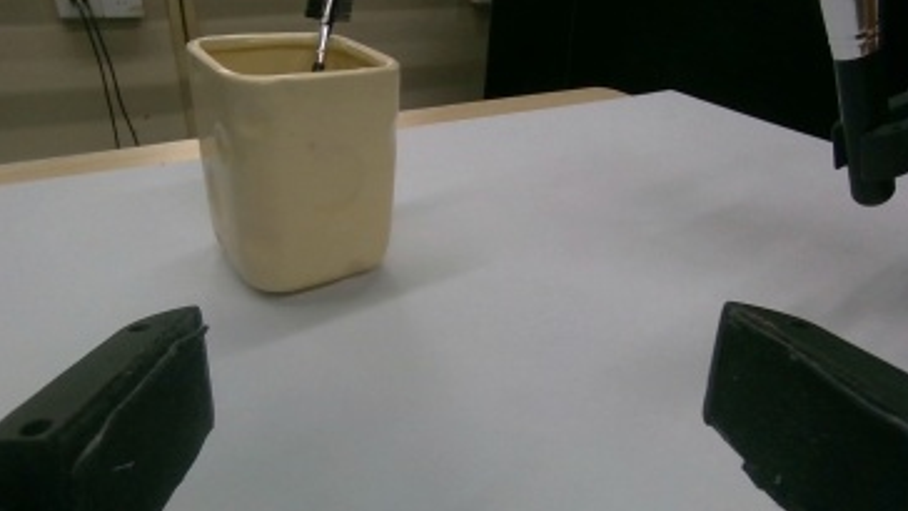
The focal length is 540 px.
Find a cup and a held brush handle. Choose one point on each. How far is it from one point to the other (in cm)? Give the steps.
Cup: pixel (295, 163), depth ≈ 23.3 cm
Held brush handle: pixel (861, 78), depth ≈ 23.3 cm
Gap across the image ≈ 24.7 cm
Depth gap = 23.3 − 23.3 = 0.0 cm
Distance = √(gap across the image² + depth gap²) = √(24.7² + 0.0²) = 24.7 cm
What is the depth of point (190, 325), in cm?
8.5
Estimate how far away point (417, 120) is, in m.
0.57
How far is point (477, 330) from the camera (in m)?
0.26
